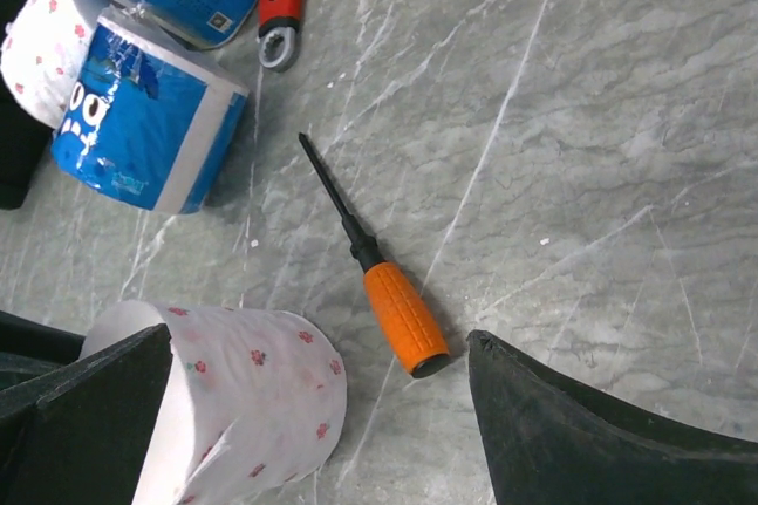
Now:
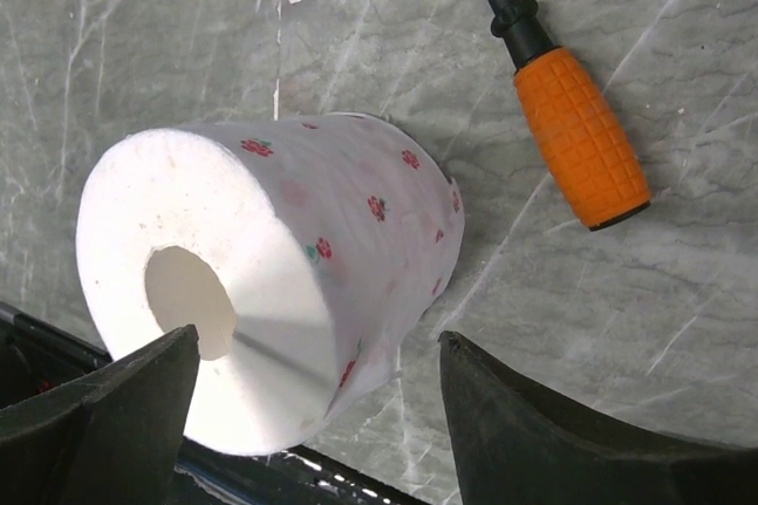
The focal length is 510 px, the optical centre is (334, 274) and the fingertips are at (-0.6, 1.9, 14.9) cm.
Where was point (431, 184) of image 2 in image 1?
[319, 354]
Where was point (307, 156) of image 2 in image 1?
[212, 320]
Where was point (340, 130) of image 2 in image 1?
[253, 314]
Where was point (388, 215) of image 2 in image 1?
[266, 362]
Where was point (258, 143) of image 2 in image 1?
[181, 310]
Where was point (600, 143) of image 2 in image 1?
[405, 315]
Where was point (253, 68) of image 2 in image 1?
[229, 287]
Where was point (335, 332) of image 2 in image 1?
[195, 419]
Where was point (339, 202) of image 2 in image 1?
[224, 346]
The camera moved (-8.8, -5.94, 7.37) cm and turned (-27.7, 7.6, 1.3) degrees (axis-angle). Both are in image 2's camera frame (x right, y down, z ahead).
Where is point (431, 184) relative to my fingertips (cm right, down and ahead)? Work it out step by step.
In image 1: (319, 354)
Lens distortion: small
Without the rotation = (319, 354) rotated by (27.7, -7.6, -1.3) degrees = (246, 101)
Parallax in x = 246 - 431 = -185 px
Pixels from centre = 246 - 334 = -88 px
Depth = (focal length * move right - pixels from centre * move ahead) / parallax = (510 * (-8.8) - (-88) * 7.37) / (-185) = (-4488 - (-648.56)) / (-185) = -3839.44 / (-185) = 20.8 cm
Right of the camera = (x - centre x) * depth / focal length = (431 - 334) * 20.8 / 510 = 4.0 cm
Down from the camera = (y - centre y) * depth / focal length = (184 - 274) * 20.8 / 510 = -3.7 cm
From the fingertips = (right, down, depth) - fingertips = (4.0, -3.7, 20.8) - (-0.6, 1.9, 14.9) = (4.6, -5.6, 5.9) cm
Is that point where the fingertips would close? no
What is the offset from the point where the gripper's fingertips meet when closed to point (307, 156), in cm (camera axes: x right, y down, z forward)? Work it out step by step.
In image 1: (212, 320)
Lens distortion: small
Without the rotation = (212, 320) rotated by (27.7, -7.6, -1.3) degrees = (122, 62)
Parallax in x = 122 - 307 = -185 px
Pixels from centre = 122 - 334 = -212 px
Depth = (focal length * move right - pixels from centre * move ahead) / parallax = (510 * (-8.8) - (-212) * 7.37) / (-185) = (-4488 - (-1562.44)) / (-185) = -2925.56 / (-185) = 15.8 cm
Right of the camera = (x - centre x) * depth / focal length = (307 - 334) * 15.8 / 510 = -0.8 cm
Down from the camera = (y - centre y) * depth / focal length = (156 - 274) * 15.8 / 510 = -3.7 cm
From the fingertips = (right, down, depth) - fingertips = (-0.8, -3.7, 15.8) - (-0.6, 1.9, 14.9) = (-0.2, -5.6, 0.9) cm
Is that point where the fingertips would close? no
